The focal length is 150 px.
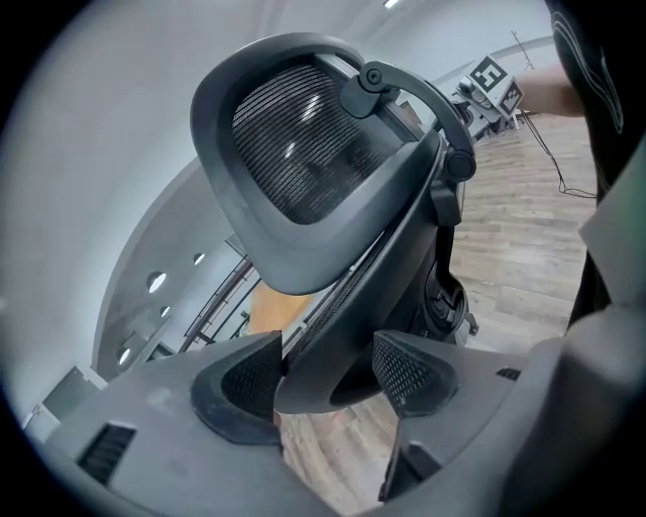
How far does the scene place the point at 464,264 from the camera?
976 mm

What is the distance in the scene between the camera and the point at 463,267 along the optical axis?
971 mm

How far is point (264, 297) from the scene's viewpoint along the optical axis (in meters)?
1.259

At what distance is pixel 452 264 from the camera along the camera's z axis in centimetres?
106.4

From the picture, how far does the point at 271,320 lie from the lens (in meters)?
0.860

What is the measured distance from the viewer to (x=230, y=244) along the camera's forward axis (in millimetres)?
6995

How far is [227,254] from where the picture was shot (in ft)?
22.391

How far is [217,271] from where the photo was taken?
6.365 metres

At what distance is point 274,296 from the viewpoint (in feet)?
3.651
